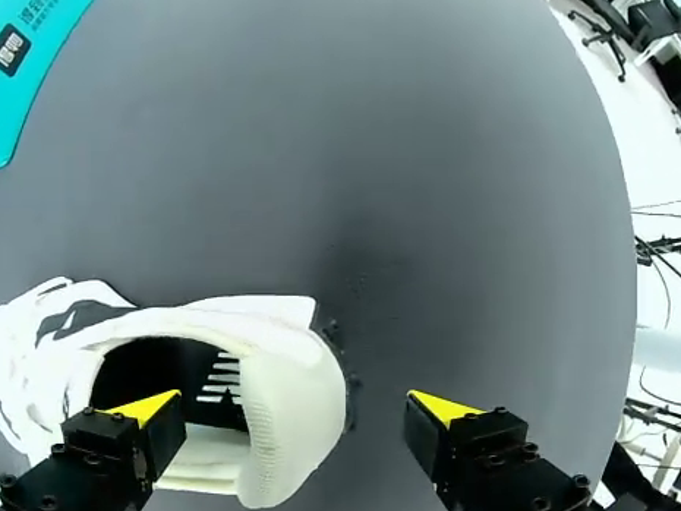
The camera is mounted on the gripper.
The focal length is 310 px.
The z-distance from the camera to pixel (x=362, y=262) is 0.195 m.
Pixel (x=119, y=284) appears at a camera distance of 0.178 m.
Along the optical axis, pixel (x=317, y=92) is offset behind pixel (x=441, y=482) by 0.144 m.
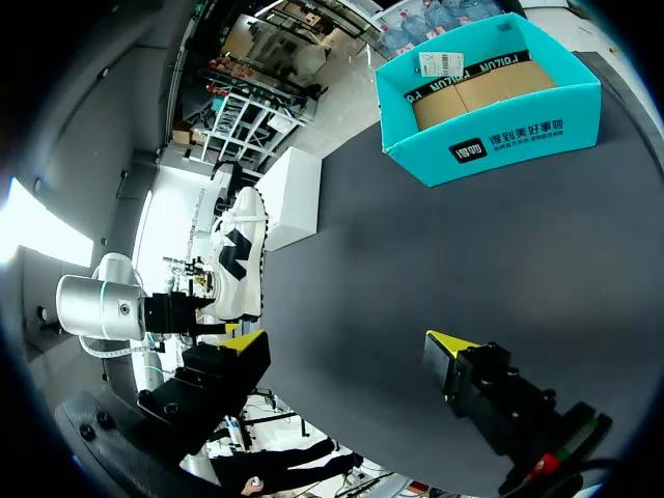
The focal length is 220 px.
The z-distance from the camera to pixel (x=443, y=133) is 0.261 m.
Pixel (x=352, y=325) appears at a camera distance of 0.535 m.
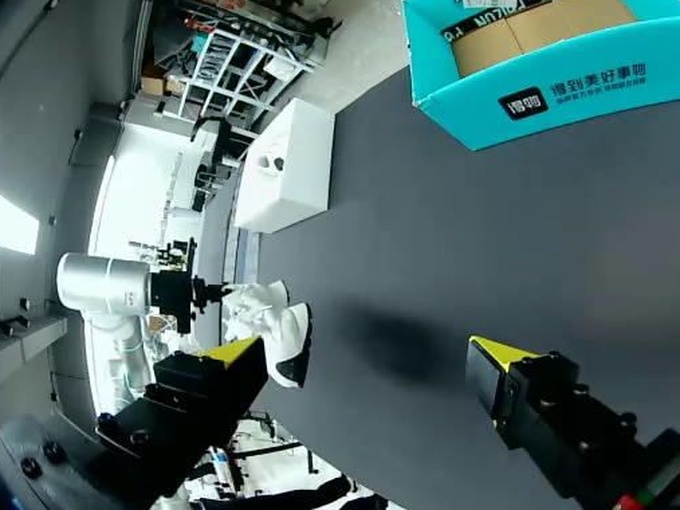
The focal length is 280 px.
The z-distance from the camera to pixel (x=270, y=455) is 2.698 m.
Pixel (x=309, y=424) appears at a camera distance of 0.691 m.
